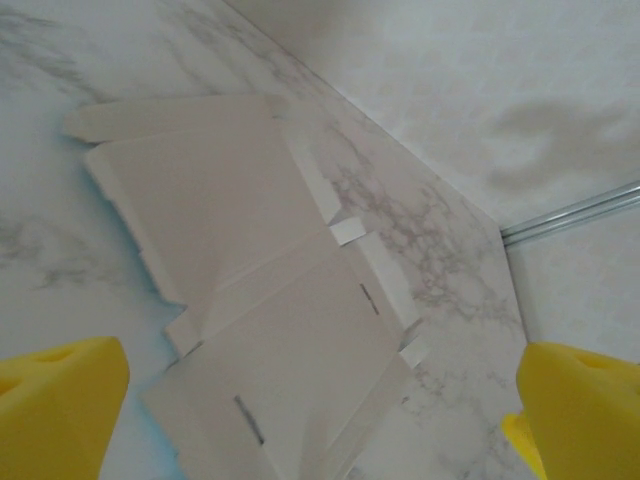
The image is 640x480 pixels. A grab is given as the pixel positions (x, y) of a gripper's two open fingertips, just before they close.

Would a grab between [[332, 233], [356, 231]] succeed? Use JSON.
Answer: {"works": true}

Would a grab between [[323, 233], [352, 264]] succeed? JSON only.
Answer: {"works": false, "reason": "misses"}

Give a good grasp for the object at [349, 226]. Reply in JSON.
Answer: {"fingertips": [[330, 217], [358, 246]]}

